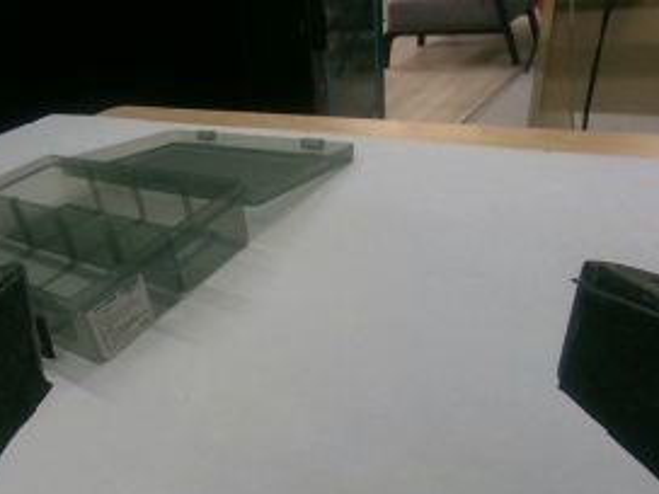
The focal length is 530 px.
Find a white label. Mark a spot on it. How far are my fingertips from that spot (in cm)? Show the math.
Where the fingertips would meet: at (302, 321), depth ≈ 11.2 cm
White label: at (119, 316), depth ≈ 25.5 cm
Forward = object depth - fingertip depth = 25.5 - 11.2 = 14.3 cm
Right of the fingertips ≈ -7.7 cm
Down from the fingertips ≈ 0.6 cm
Total distance = √(forward² + right² + down²) = √(14.3² + (-7.7)² + 0.6²) = 16.3 cm
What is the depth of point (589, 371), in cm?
7.8
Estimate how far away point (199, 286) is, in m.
0.301
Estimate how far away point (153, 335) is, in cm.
27.1
